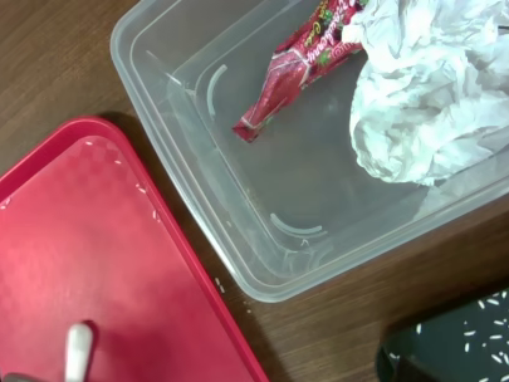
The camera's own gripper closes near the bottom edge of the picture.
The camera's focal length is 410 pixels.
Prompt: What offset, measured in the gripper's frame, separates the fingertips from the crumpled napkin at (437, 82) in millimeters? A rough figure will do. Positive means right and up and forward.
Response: (152, 47, 199)

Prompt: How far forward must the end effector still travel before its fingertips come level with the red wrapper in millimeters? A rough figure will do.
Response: 233

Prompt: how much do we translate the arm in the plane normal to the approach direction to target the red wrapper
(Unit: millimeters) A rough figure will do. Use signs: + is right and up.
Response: (75, 60)

